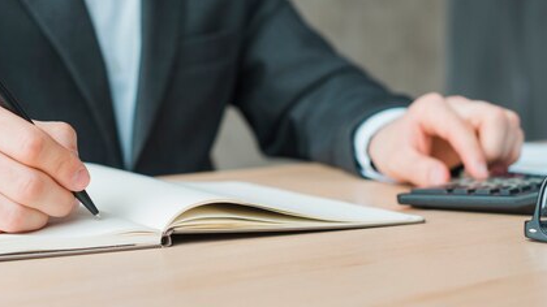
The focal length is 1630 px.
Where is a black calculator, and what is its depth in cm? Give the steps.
Location: (479, 194)
Edge pixels: (399, 198), (539, 191)
Size in pixels = √((539 − 399)² + (198 − 191)²) = 140 px
True size ≈ 8.9 cm
Distance from the camera = focal length × true size / size in pixels = 1630 × 8.9 / 140 = 103.6 cm
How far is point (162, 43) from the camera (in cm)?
147.6
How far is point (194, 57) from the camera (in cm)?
151.4
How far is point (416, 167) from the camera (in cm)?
117.2
